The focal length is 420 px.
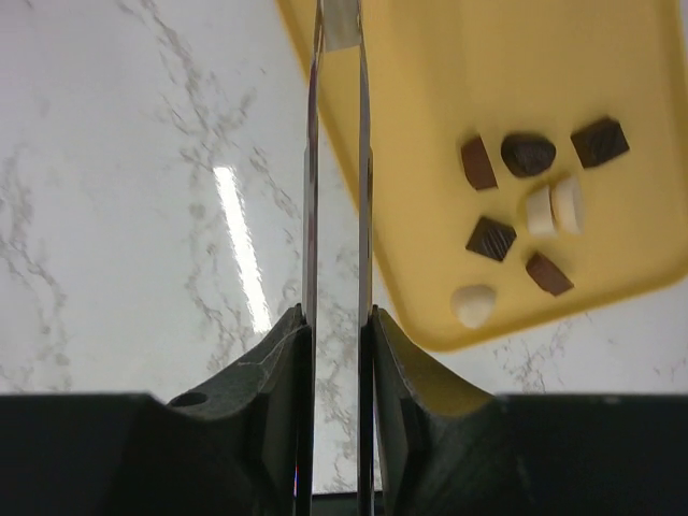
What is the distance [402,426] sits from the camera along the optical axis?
0.226 feet

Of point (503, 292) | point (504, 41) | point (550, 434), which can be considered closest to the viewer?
point (550, 434)

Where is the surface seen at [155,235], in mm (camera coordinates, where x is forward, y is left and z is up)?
(326, 145, 18)

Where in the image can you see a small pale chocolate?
(340, 27)

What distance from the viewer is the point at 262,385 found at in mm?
82

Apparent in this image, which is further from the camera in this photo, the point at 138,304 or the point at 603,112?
the point at 138,304

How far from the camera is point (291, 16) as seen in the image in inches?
10.52

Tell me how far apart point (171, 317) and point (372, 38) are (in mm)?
262

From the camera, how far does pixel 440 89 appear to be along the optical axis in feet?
0.910

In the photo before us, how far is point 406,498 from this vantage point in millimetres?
71

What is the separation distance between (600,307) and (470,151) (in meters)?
0.153

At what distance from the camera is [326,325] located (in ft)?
1.113

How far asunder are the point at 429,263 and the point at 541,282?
7.9 cm

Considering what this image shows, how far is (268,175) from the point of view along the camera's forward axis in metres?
0.305

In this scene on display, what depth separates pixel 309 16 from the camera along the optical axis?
0.877 ft

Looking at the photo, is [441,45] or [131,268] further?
[131,268]

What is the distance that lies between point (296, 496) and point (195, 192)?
25.2 cm

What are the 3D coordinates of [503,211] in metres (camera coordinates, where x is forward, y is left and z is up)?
(0.299, -0.115, 0.034)
